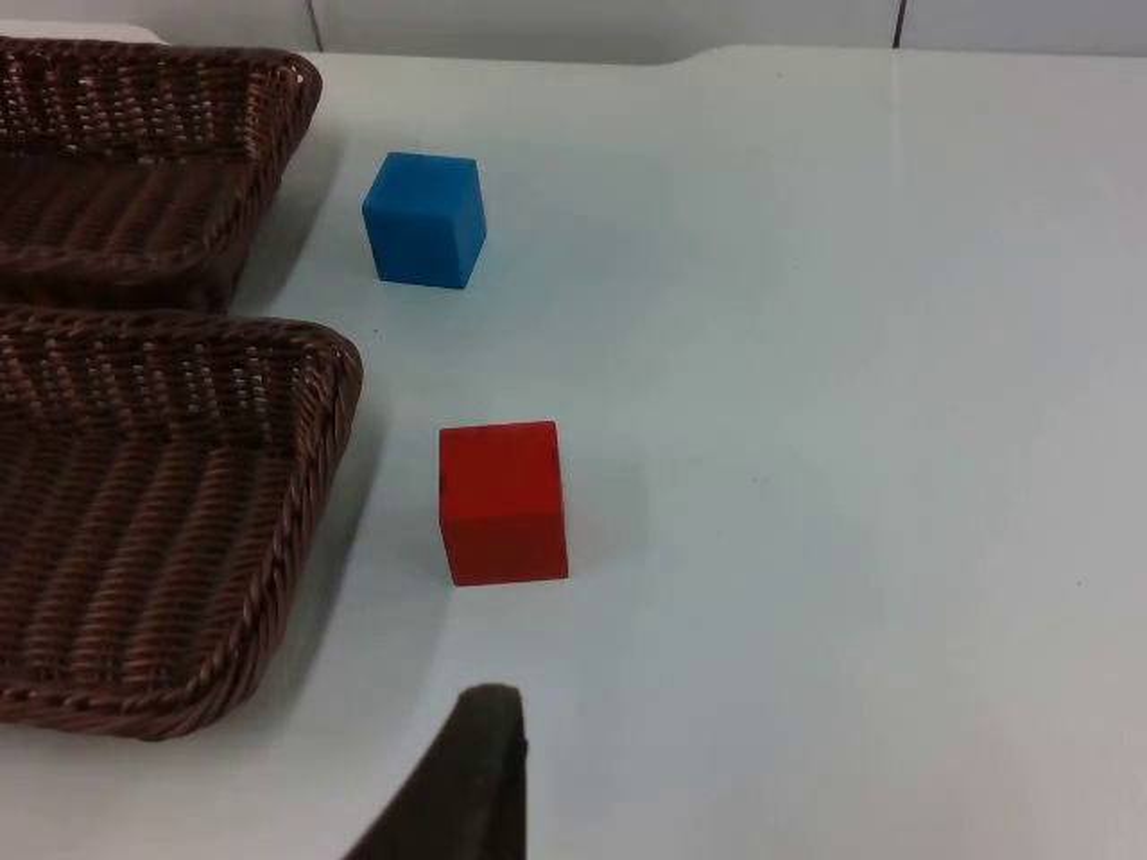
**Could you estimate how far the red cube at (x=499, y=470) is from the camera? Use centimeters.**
44.3

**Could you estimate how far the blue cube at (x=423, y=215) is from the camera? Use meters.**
0.555

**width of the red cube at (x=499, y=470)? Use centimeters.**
4.8

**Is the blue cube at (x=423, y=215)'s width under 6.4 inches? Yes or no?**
yes

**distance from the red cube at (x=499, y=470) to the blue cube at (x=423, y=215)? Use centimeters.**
17.6

